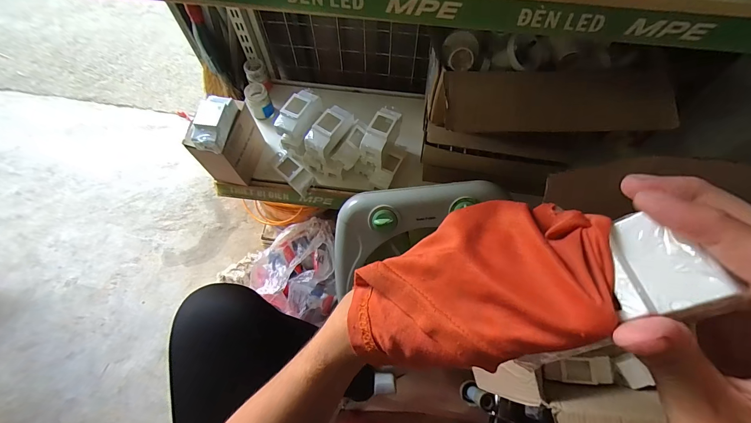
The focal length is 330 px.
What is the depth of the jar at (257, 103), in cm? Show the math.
Endpoints: (251, 83), (265, 119)
Real size ≈ 9.1 cm
Size in the image = sqrt((265 - 251)^2 + (119 - 83)^2) = 39 px
Distance = focal length * real size / size in the image = 330 * 9.1 / 39 = 77.0 cm
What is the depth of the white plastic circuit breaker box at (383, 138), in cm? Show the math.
Endpoints: (394, 110), (367, 162)
Real size ≈ 11.6 cm
Size in the image = sqrt((394 - 367)^2 + (162 - 110)^2) = 59 px
Distance = focal length * real size / size in the image = 330 * 11.6 / 59 = 64.9 cm
